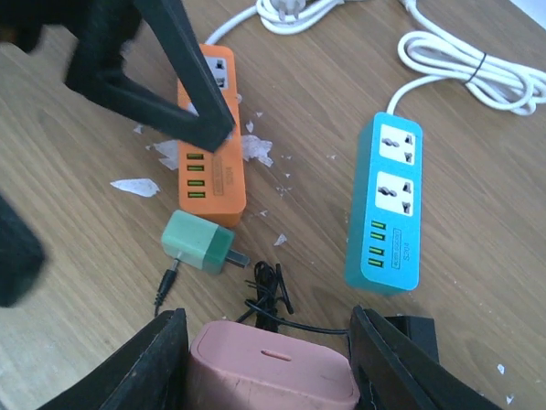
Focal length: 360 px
Q: Need depth of the spot at pixel x=476, y=85 from the camera. Give it in centimetres.
A: around 39.5 centimetres
Q: Check the photo: how much farther is the spot at pixel x=96, y=37 than the spot at pixel x=112, y=407 in centimetres?
A: around 8.4 centimetres
Q: Camera-to-spot at pixel x=225, y=154 range in centimetres?
A: around 27.7 centimetres
Q: Which one is more distant from the lens: the spot at pixel x=375, y=378 or the spot at pixel x=58, y=329?
A: the spot at pixel x=58, y=329
Q: I'd like to know the distance between the spot at pixel x=476, y=85 and the spot at pixel x=375, y=378. Give it in centimetres.
A: around 41.6 centimetres
